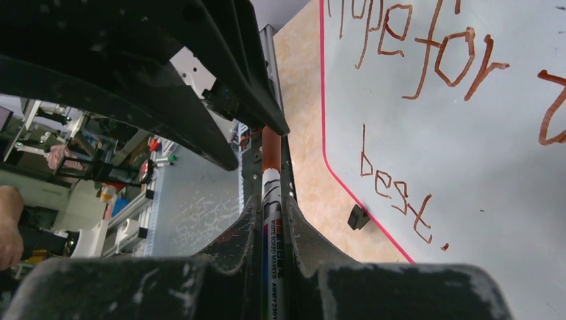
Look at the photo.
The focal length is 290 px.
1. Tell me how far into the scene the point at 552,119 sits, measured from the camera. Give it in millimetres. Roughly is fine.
approx. 133 mm
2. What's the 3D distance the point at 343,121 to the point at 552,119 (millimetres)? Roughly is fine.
approx. 192 mm
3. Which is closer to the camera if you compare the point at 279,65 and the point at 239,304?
the point at 239,304
